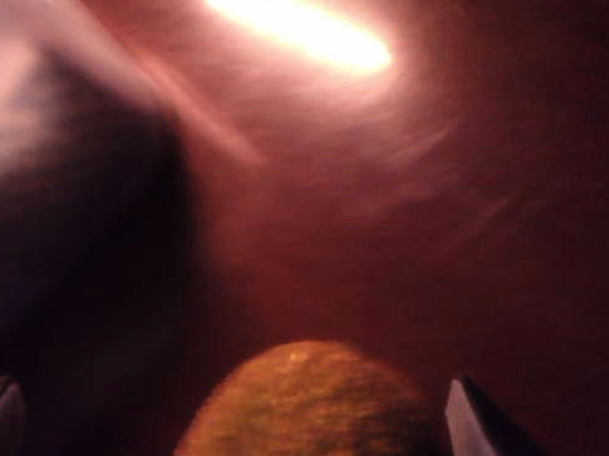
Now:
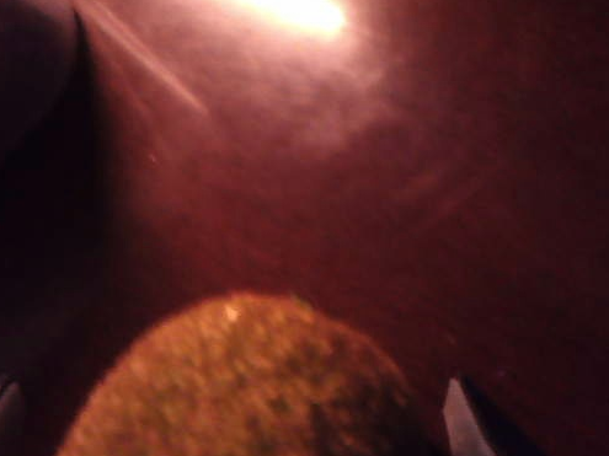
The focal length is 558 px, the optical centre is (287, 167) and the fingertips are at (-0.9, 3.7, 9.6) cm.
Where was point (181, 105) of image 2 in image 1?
[251, 174]
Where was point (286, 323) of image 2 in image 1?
[335, 363]
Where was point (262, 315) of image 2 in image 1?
[318, 357]
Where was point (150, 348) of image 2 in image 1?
[237, 382]
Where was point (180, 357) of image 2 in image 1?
[259, 387]
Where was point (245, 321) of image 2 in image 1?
[305, 361]
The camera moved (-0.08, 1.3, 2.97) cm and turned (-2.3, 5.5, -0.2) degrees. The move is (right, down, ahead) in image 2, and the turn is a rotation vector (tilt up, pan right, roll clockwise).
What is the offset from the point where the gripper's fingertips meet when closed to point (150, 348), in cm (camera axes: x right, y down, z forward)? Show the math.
Match in image 1: (237, 382)
Lens distortion: small
With the camera's turn undone = (237, 382) rotated by (2.3, -5.5, 0.2) degrees = (183, 359)
Parallax in x = 183 - 150 = 33 px
Pixels from centre = 183 - 287 = -104 px
Depth = (focal length * move right - pixels from centre * move ahead) / parallax = (558 * (-0.08) - (-104) * 2.97) / 33 = (-44.64 - (-308.88)) / 33 = 264.24 / 33 = 8.0 cm
Right of the camera = (x - centre x) * depth / focal length = (150 - 287) * 8.0 / 558 = -2.0 cm
Down from the camera = (y - centre y) * depth / focal length = (348 - 167) * 8.0 / 558 = 2.6 cm
Offset = (right, down, depth) - fingertips = (-2.0, 2.6, 8.0) - (-0.9, 3.7, 9.6) = (-1.1, -1.1, -1.6) cm
Is that point where the fingertips would close? maybe
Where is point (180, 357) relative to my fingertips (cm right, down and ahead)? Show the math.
Match in image 1: (259, 387)
Lens distortion: small
With the camera's turn undone = (259, 387) rotated by (2.3, -5.5, 0.2) degrees = (205, 363)
Parallax in x = 205 - 180 = 25 px
Pixels from centre = 205 - 287 = -82 px
Depth = (focal length * move right - pixels from centre * move ahead) / parallax = (558 * (-0.08) - (-82) * 2.97) / 25 = (-44.64 - (-243.54)) / 25 = 198.9 / 25 = 8.0 cm
Right of the camera = (x - centre x) * depth / focal length = (180 - 287) * 8.0 / 558 = -1.5 cm
Down from the camera = (y - centre y) * depth / focal length = (357 - 167) * 8.0 / 558 = 2.7 cm
Offset = (right, down, depth) - fingertips = (-1.5, 2.7, 8.0) - (-0.9, 3.7, 9.6) = (-0.6, -1.0, -1.6) cm
Is that point where the fingertips would close? maybe
